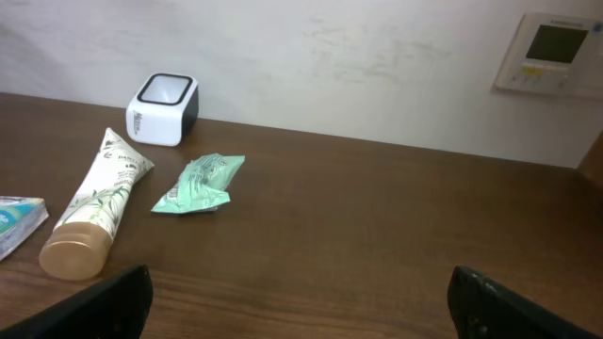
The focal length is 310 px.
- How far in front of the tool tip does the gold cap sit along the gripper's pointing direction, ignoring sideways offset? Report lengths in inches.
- 5.4 inches
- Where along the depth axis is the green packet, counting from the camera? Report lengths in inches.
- 13.8 inches
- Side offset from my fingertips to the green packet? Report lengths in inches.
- 4.6 inches left
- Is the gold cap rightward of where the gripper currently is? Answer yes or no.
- No
